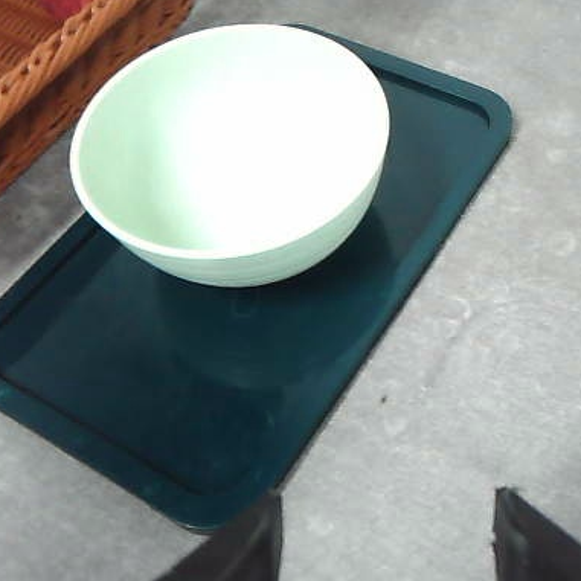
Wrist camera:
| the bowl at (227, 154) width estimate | 12.8 cm |
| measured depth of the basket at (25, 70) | 32.0 cm |
